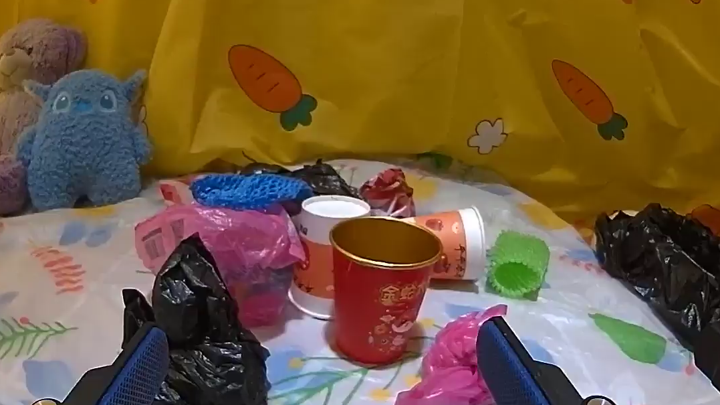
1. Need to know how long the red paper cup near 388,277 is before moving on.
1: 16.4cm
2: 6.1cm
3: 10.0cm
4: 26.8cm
3
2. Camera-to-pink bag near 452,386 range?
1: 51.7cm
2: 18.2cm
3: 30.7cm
2
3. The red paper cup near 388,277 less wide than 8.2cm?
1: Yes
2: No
1
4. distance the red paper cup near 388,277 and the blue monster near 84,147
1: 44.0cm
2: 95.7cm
1
